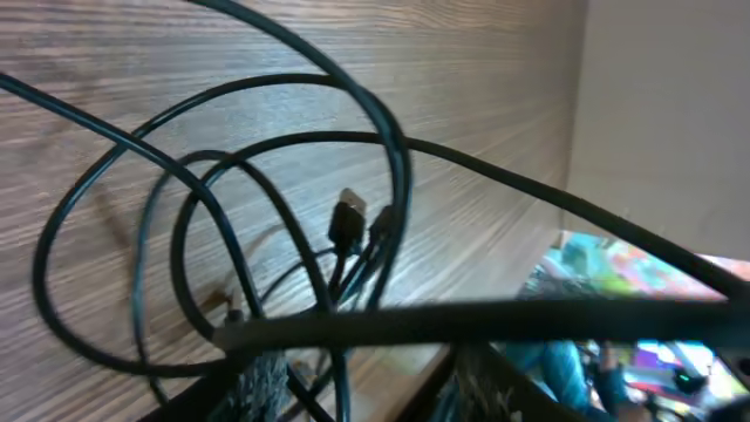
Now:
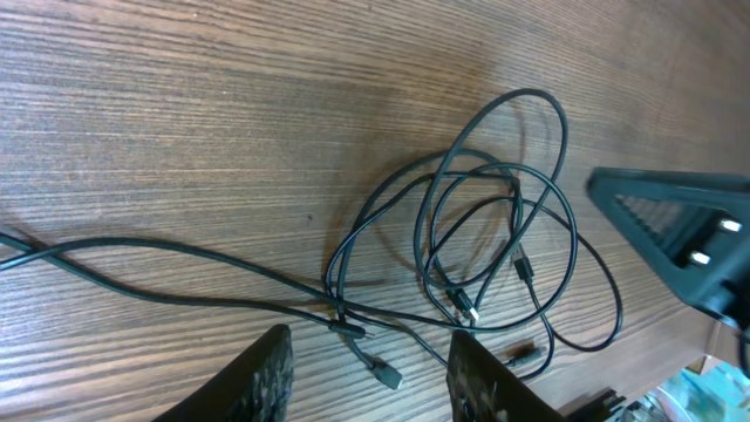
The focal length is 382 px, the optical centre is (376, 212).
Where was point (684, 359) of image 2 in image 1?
[546, 242]
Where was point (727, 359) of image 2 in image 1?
[578, 230]
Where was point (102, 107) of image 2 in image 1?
out of view
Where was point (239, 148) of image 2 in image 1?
out of view
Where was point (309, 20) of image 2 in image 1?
out of view
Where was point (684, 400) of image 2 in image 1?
[559, 257]
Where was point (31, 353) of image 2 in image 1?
out of view
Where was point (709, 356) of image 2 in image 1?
[565, 232]
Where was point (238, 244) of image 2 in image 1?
out of view
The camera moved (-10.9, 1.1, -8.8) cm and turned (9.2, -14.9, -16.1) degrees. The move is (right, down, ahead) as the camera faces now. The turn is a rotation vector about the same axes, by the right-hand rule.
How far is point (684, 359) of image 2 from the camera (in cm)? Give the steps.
Match in image 1: (546, 242)
Lens distortion: small
Corrected for the turn = (546, 242) rotated by (-9.2, 14.9, 16.1) degrees = (664, 388)
Shift in y = 388 - 359 = 29 px
Pixels from centre = 388 - 212 = 176 px
Depth = (focal length × move down - pixels from centre × move ahead) / shift = (382 × 1.1 - 176 × (-8.8)) / 29 = (420.2 - (-1548.8)) / 29 = 1969 / 29 = 67.9 cm
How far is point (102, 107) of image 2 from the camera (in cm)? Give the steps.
Match in image 1: out of view, so can't triangulate
Depth by eye ≈ 14.8 cm
